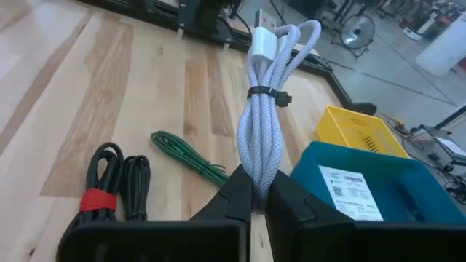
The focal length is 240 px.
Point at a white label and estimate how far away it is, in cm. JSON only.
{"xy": [348, 188], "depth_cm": 33.5}
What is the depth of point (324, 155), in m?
0.344
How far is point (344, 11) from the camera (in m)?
4.326
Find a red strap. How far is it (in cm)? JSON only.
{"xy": [97, 199], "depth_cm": 21.0}
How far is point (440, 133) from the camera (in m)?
2.734
